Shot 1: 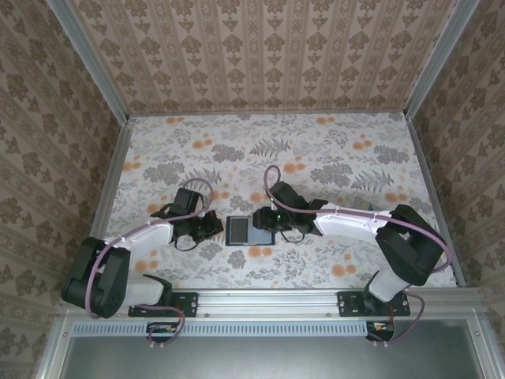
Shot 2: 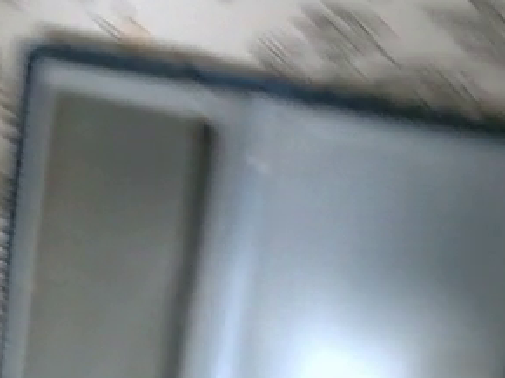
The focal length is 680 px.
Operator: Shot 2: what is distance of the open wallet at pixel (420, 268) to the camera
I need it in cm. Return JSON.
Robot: {"result_cm": 13.0}
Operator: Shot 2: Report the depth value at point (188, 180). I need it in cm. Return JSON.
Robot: {"result_cm": 15.7}
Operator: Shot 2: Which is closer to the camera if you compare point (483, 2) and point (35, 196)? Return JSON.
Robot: {"result": "point (483, 2)"}
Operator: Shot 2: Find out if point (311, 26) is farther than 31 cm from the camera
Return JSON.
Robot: {"result": false}
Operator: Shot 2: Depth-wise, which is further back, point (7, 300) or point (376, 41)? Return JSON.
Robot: {"result": "point (7, 300)"}
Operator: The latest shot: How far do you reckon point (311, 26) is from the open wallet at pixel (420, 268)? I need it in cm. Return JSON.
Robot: {"result_cm": 5.5}
